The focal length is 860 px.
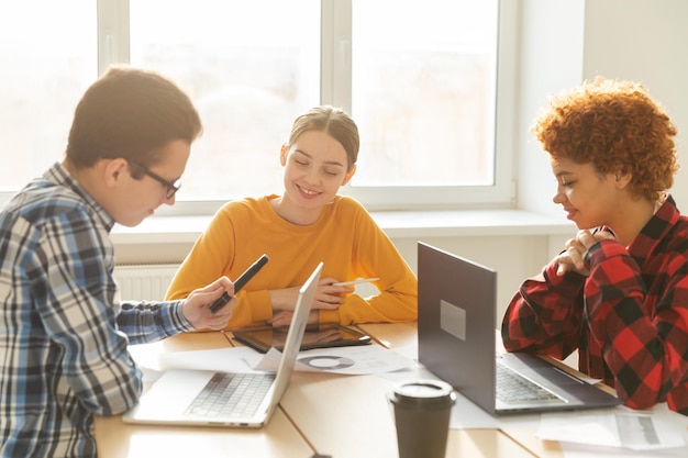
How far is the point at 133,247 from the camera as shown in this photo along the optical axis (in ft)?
9.99

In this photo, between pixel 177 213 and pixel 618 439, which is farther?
pixel 177 213

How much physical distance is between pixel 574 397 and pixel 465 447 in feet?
0.98

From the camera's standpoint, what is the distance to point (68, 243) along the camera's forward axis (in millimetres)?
1248

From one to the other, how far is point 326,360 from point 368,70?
1.99 metres

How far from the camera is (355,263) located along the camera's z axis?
228cm

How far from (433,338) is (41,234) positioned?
2.40 feet

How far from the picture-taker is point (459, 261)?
1446 millimetres

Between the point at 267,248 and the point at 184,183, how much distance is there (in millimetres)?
1270

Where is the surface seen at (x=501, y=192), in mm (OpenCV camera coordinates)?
(673, -155, 3648)

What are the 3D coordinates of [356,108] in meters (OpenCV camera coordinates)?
(0.05, -0.49, 3.45)

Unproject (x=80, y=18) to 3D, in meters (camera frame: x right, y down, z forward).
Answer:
(-0.97, -0.78, 3.15)

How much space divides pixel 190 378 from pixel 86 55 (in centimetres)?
199

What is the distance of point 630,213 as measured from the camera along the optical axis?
175 centimetres

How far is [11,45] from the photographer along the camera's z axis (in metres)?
3.09

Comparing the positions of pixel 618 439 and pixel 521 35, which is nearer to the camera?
pixel 618 439

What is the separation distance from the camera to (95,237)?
1.28 metres

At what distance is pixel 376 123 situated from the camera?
348cm

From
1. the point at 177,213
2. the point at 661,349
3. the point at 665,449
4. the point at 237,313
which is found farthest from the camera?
the point at 177,213

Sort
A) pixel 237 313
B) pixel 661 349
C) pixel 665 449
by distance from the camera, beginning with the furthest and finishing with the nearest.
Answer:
1. pixel 237 313
2. pixel 661 349
3. pixel 665 449

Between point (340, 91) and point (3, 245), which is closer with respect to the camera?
point (3, 245)

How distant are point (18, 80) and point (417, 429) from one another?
2537 millimetres

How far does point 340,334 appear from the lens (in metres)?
1.89
